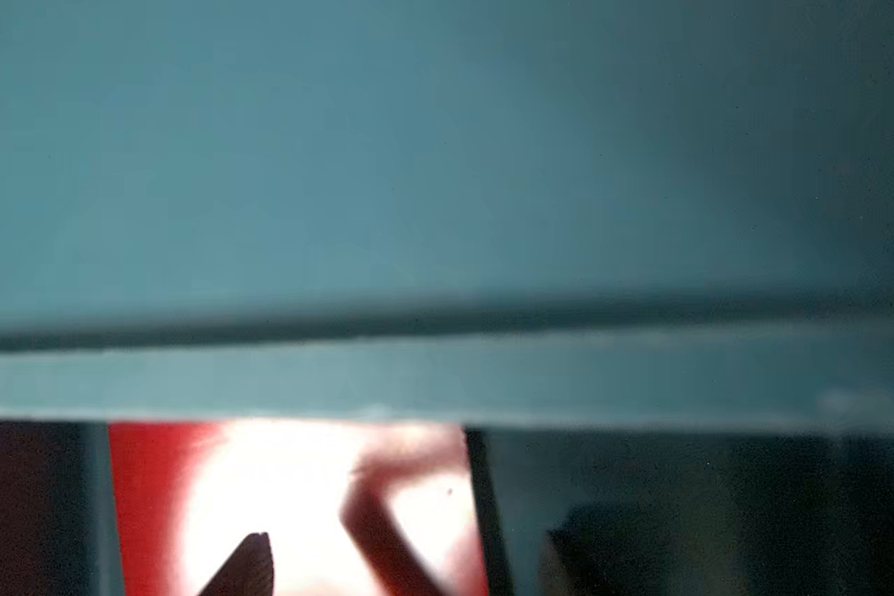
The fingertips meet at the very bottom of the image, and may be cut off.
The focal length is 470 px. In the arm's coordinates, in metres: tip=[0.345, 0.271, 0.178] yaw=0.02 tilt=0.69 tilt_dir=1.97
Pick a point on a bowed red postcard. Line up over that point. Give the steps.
Bowed red postcard: at (357, 496)
Where the gripper would land: (393, 553)
Offset right in the picture ≈ -0.008 m
Offset up in the picture ≈ 0.010 m
Picture right, in the arm's axes = (cos(yaw), sin(yaw)) = (cos(0.02), sin(0.02)) = (1.000, 0.020)
Picture up, in the arm's axes = (-sin(yaw), cos(yaw)) = (-0.020, 1.000)
Move = offset right × picture right + offset up × picture up = -0.008 × (1.000, 0.020) + 0.010 × (-0.020, 1.000) = (-0.008, 0.010) m
New position = tip + move = (0.345, 0.271) + (-0.008, 0.010) = (0.337, 0.281) m
Length of the move = √((-0.008)² + 0.010²) = 0.013 m
Lined up before the move (within 0.02 m)? 0.013 < 0.02, so yes
